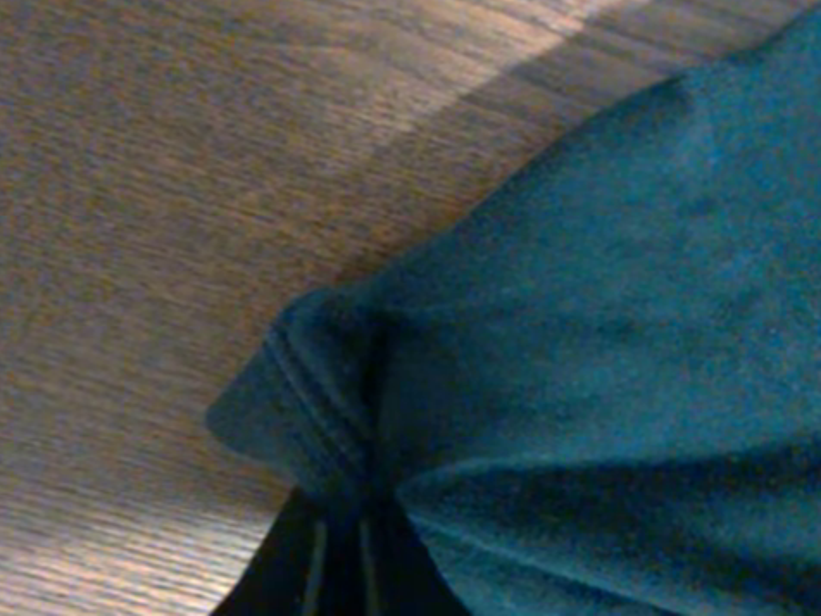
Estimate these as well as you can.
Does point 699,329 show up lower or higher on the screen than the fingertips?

higher

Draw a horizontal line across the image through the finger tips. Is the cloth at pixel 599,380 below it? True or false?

false

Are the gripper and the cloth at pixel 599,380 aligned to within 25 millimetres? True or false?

false

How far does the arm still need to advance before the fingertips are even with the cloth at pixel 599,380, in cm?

1.4

